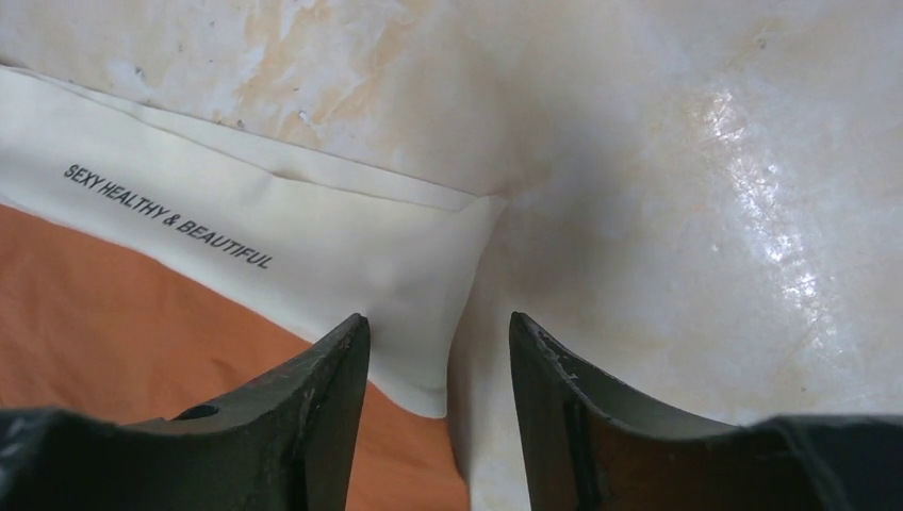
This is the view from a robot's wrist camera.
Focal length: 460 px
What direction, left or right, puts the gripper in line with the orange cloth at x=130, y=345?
left
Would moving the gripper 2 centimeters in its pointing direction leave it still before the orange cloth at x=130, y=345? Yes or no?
yes
